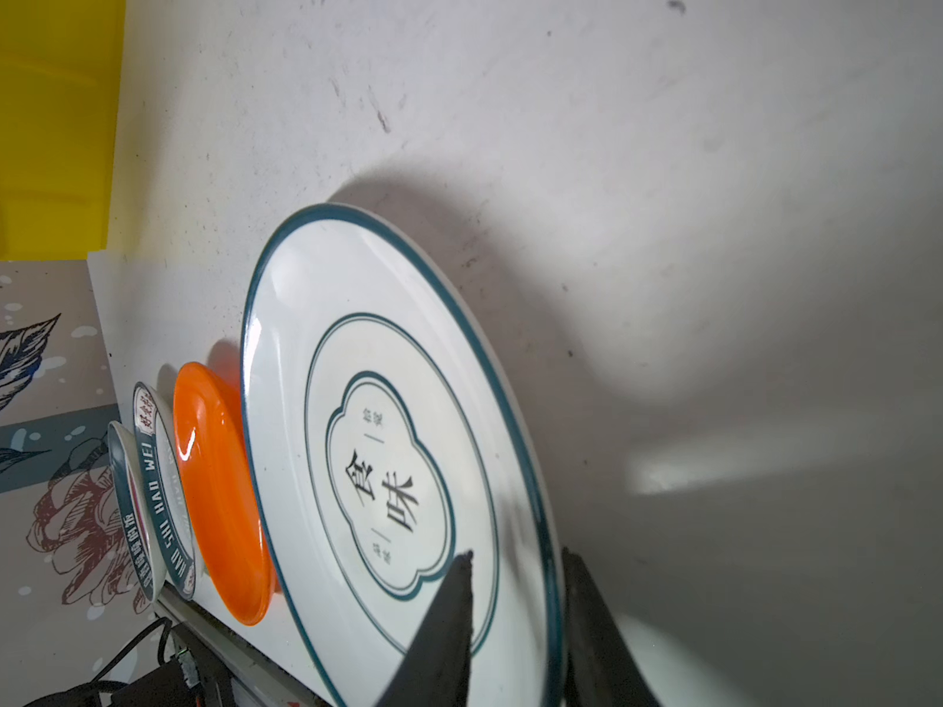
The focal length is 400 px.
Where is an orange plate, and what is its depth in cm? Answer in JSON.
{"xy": [205, 410], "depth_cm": 25.1}
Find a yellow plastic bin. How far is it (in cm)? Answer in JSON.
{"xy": [55, 65], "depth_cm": 29.7}
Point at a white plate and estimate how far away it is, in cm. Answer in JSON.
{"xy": [393, 465], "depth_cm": 13.6}
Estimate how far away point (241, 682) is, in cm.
33.2
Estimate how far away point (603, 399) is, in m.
0.089
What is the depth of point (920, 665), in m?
0.063
